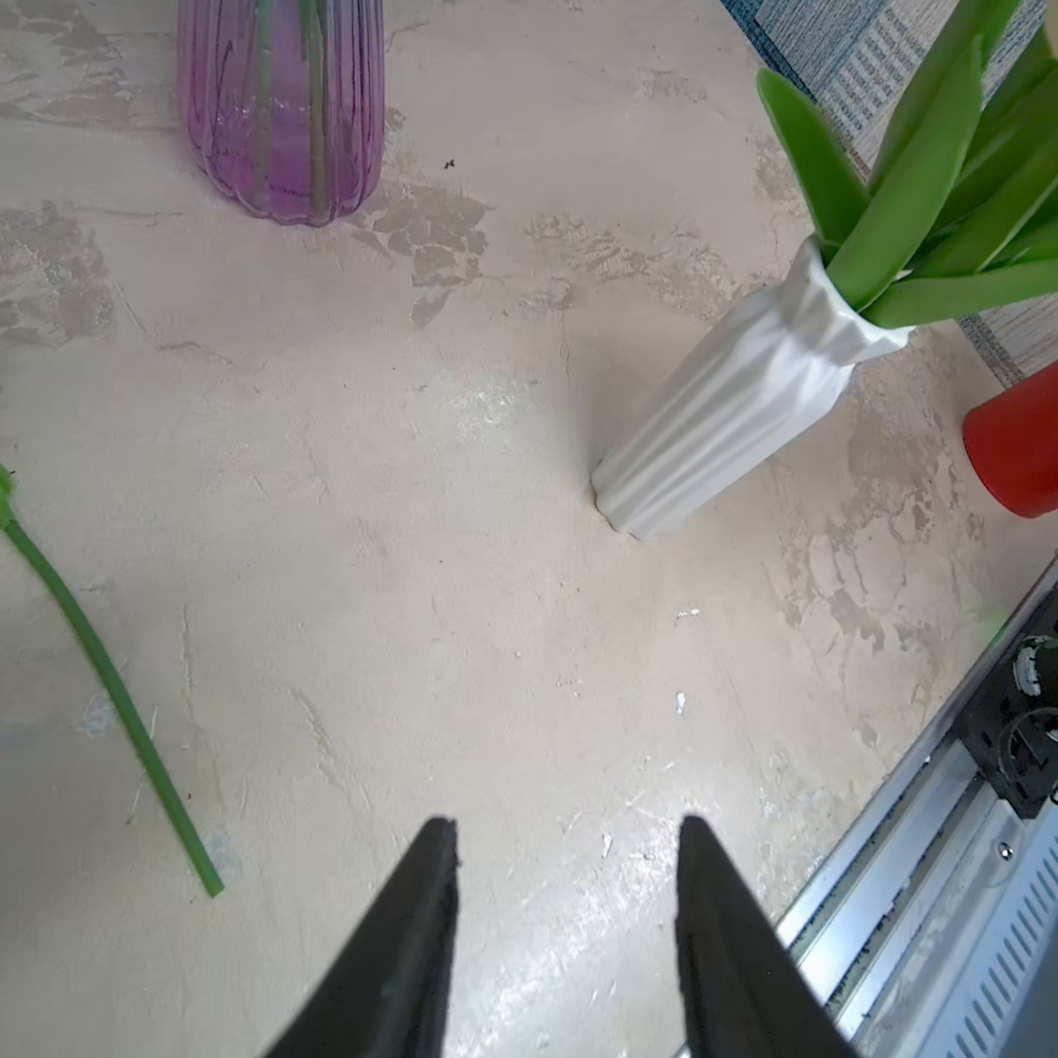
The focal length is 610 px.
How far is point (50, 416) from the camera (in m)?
0.270
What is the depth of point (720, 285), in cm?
49.7
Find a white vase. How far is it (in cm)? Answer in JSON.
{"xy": [766, 373], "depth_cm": 24.1}
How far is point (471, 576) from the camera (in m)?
0.318
